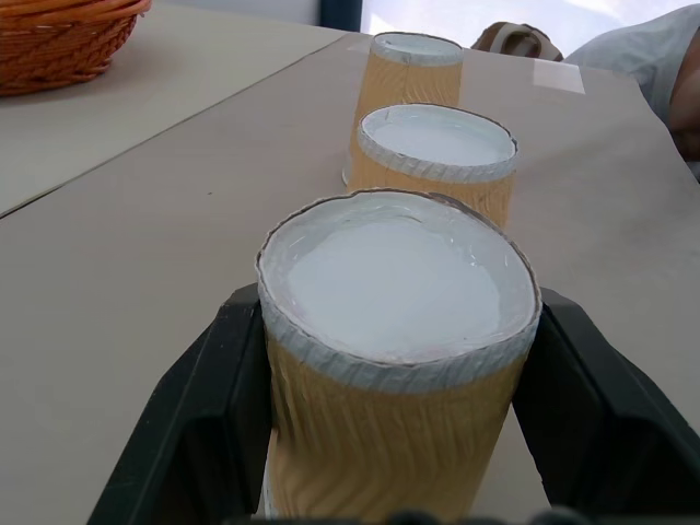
- Camera-to-spot at pixel 523,412 range?
- ~8.3 cm
- Could you check which is nearer to the camera, the spot at pixel 448,81 or the spot at pixel 398,372?
- the spot at pixel 398,372
- Is the spot at pixel 200,200 further back in the scene than the spot at pixel 655,94? (Y/N)
- N
- Given the spot at pixel 621,39 and the spot at pixel 222,376, return the one closer to the camera.
- the spot at pixel 222,376
- Now find how far the spot at pixel 398,372 is from the spot at pixel 523,412.
- ~3.7 cm
